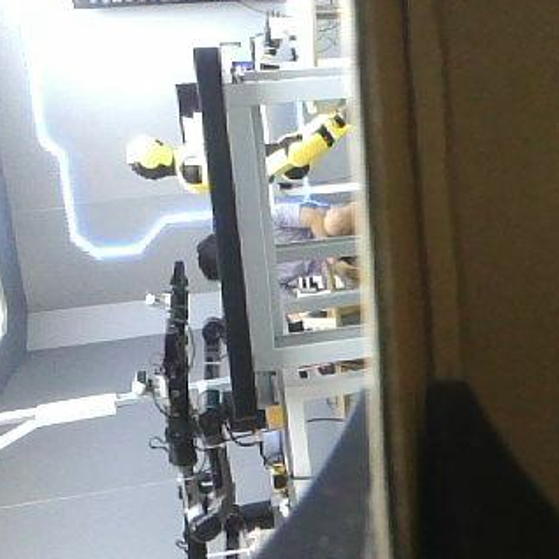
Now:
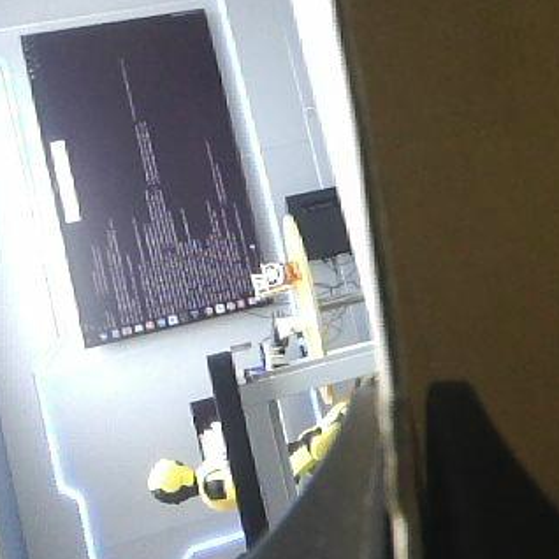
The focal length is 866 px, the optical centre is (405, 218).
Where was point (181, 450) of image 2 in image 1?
[163, 127]
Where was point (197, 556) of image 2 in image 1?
[169, 227]
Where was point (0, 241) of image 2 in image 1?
out of view
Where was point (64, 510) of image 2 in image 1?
[44, 164]
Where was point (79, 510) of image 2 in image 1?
[59, 166]
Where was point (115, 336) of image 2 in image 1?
[104, 1]
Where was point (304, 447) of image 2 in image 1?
[283, 150]
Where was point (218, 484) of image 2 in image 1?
[195, 169]
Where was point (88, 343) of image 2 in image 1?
[76, 4]
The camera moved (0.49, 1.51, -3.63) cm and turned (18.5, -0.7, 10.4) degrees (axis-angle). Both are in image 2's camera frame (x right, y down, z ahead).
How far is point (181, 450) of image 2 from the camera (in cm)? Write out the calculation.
In image 1: (163, 127)
Lens distortion: small
Without the rotation = (163, 127) rotated by (-18.5, 0.7, -10.4) degrees = (181, 454)
Shift in y = 454 - 450 = 4 px, too small to triangulate
Estimated depth ~ 330.8 cm
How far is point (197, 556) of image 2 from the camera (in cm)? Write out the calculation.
In image 1: (169, 227)
Lens distortion: small
Without the rotation = (169, 227) rotated by (-18.5, 0.7, -10.4) degrees = (198, 561)
Shift in y = 561 - 556 = 5 px, too small to triangulate
Estimated depth ~ 330.9 cm
